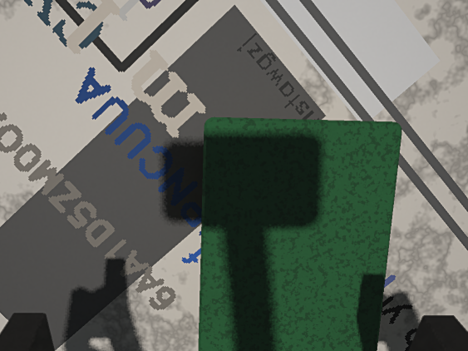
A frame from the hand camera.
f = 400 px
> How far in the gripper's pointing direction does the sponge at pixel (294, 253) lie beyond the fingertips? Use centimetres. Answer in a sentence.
The fingertips would draw level with the sponge at pixel (294, 253) after a forward move of 4.9 cm.
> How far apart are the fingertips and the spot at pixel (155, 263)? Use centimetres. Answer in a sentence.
The spot at pixel (155, 263) is located 8.6 cm from the end effector's fingertips.
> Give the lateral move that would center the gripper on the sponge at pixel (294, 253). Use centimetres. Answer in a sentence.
Measured left/right from the fingertips, the sponge at pixel (294, 253) sits 2.7 cm right.
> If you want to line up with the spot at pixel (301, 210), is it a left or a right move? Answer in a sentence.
With the gripper as reference, the spot at pixel (301, 210) sits to the right.
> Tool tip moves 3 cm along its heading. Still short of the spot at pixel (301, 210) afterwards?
Yes
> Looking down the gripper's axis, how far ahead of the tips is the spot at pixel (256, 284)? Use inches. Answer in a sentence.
Counting only the direction the gripper points, the spot at pixel (256, 284) is ahead of the jaw tips by 1.8 in.
